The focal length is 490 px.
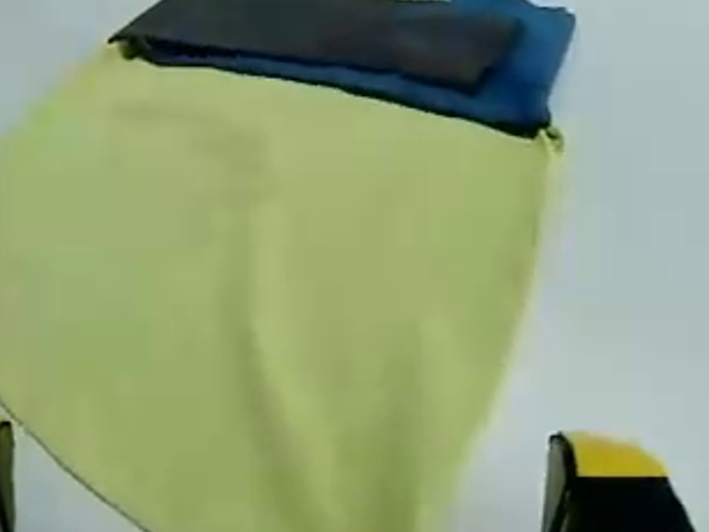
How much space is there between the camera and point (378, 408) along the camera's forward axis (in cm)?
16.4

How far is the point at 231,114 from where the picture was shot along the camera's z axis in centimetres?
26.7

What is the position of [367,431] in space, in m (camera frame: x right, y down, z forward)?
(0.006, 0.057, 0.159)

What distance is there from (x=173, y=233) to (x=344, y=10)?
21.9 centimetres

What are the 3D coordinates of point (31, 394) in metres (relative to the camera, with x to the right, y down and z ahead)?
(-0.135, 0.060, 0.169)

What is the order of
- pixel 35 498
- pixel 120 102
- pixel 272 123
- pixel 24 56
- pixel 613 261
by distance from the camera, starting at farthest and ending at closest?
pixel 24 56 > pixel 120 102 > pixel 272 123 > pixel 613 261 > pixel 35 498

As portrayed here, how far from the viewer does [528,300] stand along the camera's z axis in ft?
0.606

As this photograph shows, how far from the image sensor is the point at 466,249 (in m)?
0.200

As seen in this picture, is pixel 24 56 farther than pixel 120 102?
Yes

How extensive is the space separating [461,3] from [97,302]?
12.49 inches

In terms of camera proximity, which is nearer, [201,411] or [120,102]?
[201,411]

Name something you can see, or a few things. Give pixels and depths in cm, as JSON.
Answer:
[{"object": "flat yellow cloth template", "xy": [245, 289], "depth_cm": 19.6}]

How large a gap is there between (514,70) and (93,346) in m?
0.268

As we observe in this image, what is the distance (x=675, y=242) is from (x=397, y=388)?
5.78 inches

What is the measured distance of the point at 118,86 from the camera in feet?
0.984

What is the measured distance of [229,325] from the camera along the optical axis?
18.7cm

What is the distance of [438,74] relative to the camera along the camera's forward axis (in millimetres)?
263

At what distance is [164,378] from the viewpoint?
17.4 centimetres
